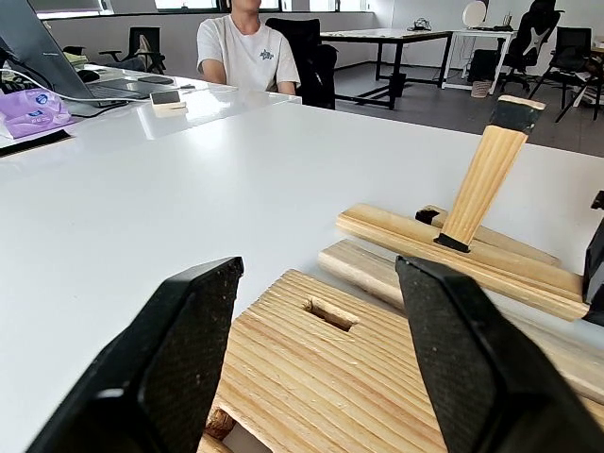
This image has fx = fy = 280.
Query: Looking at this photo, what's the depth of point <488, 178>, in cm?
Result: 21.0 centimetres
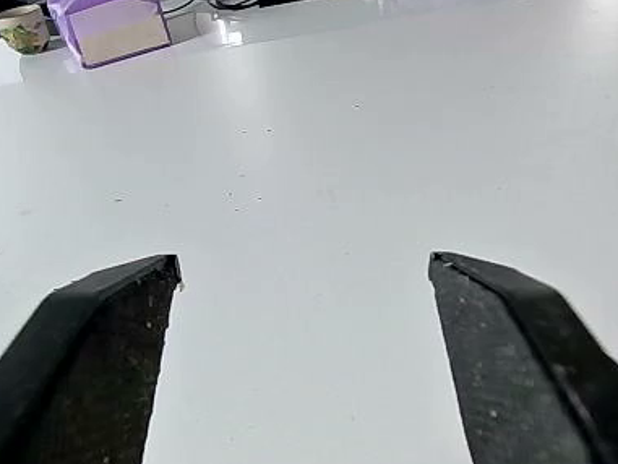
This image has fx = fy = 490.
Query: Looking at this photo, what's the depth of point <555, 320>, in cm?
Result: 6.8 centimetres
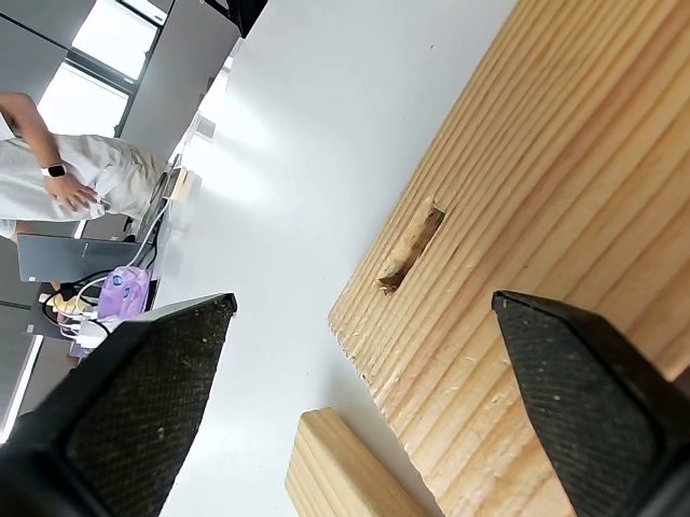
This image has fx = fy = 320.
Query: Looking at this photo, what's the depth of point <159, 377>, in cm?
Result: 6.4 centimetres
